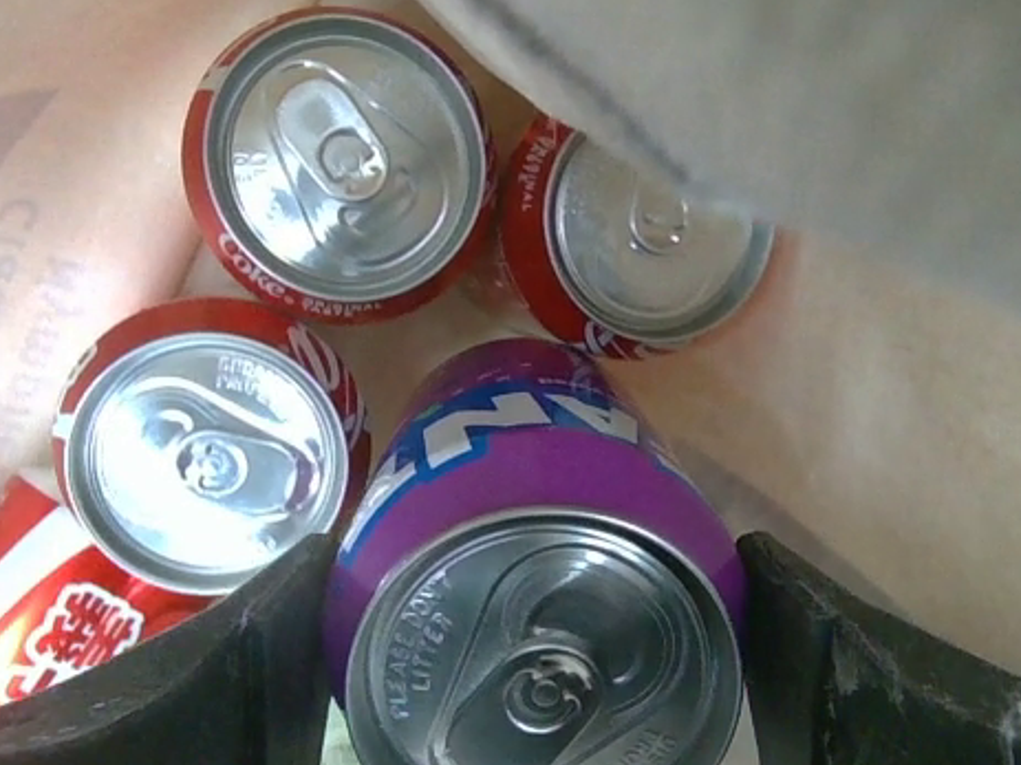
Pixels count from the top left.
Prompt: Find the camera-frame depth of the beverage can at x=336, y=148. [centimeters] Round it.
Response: 17

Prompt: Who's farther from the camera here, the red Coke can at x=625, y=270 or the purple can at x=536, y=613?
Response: red Coke can

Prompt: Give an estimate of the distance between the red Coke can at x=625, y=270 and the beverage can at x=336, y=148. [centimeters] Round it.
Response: 7

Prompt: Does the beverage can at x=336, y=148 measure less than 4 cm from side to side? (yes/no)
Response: No

